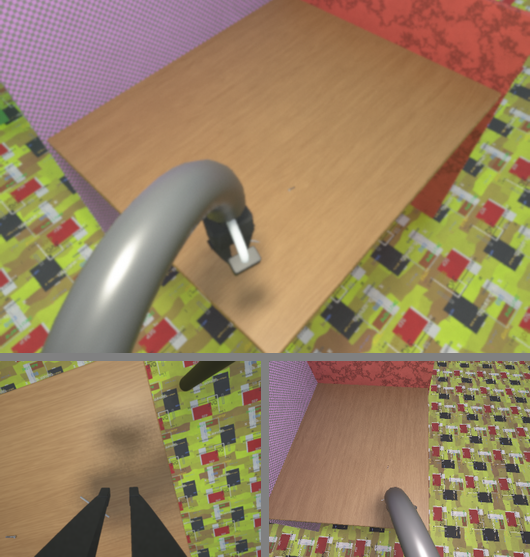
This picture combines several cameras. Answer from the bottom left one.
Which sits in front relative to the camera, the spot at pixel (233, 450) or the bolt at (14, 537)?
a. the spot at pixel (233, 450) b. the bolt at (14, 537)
b

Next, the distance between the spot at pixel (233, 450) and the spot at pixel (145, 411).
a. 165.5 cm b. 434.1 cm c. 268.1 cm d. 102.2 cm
d

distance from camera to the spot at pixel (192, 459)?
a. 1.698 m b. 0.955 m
b

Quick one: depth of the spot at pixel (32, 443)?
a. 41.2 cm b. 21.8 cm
b

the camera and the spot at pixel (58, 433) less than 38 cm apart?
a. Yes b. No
a

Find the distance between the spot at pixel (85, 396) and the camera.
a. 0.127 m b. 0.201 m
b

